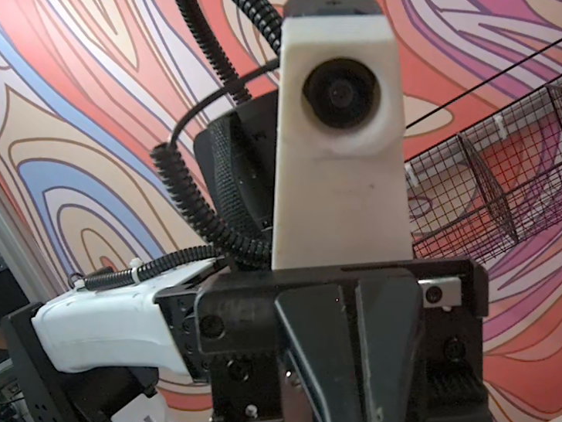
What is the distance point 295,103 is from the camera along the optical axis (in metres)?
0.147

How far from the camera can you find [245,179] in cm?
24.4

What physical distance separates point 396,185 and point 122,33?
0.666m

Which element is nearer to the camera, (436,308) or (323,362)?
(323,362)

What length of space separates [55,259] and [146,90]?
264mm

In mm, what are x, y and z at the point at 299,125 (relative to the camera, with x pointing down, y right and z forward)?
(-22, 6, 150)

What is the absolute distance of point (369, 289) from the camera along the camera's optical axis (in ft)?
0.508

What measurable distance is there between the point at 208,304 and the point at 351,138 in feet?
0.214

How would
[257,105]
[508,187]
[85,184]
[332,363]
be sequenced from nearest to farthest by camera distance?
[332,363]
[257,105]
[508,187]
[85,184]

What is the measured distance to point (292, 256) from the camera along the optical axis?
184 mm

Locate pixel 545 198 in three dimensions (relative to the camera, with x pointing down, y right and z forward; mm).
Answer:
(-17, 358, 652)

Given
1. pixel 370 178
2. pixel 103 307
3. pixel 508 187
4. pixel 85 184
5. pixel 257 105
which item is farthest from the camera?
pixel 85 184

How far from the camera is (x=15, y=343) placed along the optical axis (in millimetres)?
452

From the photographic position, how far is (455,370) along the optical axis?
18.3cm

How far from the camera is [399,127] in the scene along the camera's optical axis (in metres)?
0.146

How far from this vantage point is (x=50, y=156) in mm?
797

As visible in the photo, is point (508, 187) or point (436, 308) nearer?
point (436, 308)

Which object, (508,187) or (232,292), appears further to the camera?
(508,187)

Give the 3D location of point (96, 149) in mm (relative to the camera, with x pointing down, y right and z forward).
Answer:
(-75, -241, 781)

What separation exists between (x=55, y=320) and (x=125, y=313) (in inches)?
3.52

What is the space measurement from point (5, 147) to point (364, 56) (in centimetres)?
77.9

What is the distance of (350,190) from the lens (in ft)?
0.557

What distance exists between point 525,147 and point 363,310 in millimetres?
594
